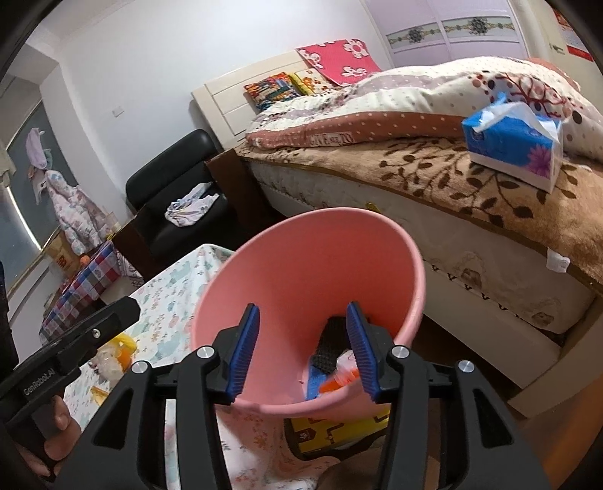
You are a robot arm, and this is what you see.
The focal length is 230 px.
> the point at (x=338, y=292) vs the point at (x=244, y=156), which is further away
point at (x=244, y=156)
> What is the depth value of the point at (x=466, y=259) in centimeters? Just the number.
30.6
> Based on this photo, what's the distance between the point at (x=244, y=156) and the point at (x=339, y=180) in centimeters? Just the number.
81.9
